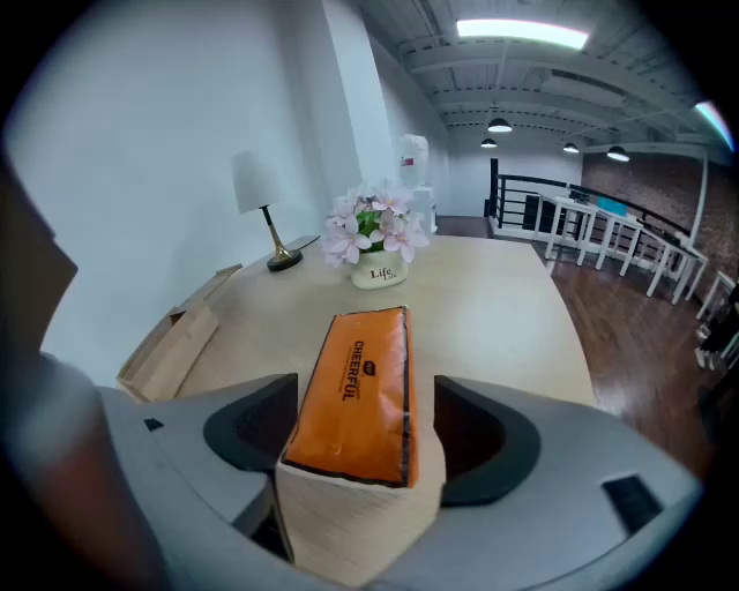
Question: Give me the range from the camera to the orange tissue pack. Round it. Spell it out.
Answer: thirteen centimetres

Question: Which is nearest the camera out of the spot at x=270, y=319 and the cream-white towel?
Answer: not found

